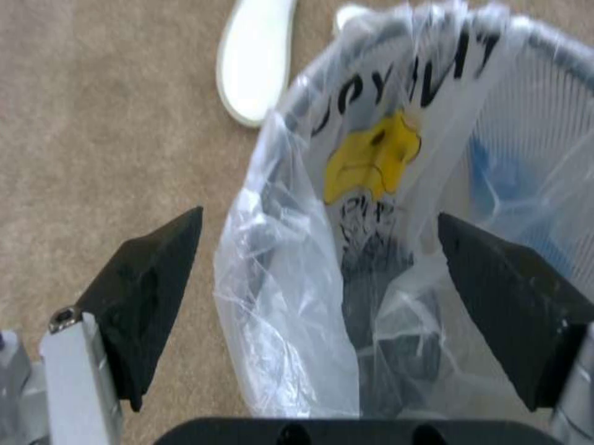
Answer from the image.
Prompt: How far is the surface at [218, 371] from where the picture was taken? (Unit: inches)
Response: Its depth is about 15.2 inches.

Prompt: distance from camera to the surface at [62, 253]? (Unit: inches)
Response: 16.8 inches.

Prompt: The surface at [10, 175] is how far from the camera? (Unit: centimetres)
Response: The surface at [10, 175] sits about 46.1 centimetres away.

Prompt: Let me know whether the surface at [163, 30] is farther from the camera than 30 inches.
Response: no

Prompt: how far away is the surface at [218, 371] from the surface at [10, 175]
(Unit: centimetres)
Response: 40.7 centimetres

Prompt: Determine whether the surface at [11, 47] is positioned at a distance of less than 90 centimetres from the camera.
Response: yes

